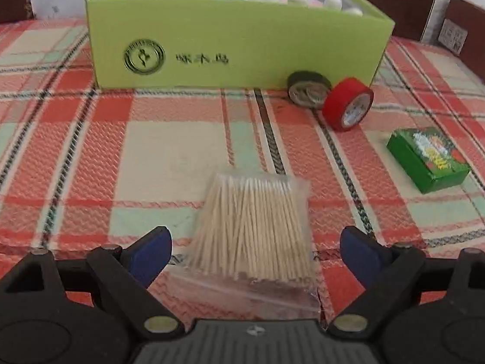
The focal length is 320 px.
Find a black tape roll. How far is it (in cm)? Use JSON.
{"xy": [307, 88], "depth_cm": 28.0}
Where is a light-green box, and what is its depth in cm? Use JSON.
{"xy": [238, 49], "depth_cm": 26.7}
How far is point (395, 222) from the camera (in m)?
0.208
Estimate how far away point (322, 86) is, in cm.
27.8
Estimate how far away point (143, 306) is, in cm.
6.5
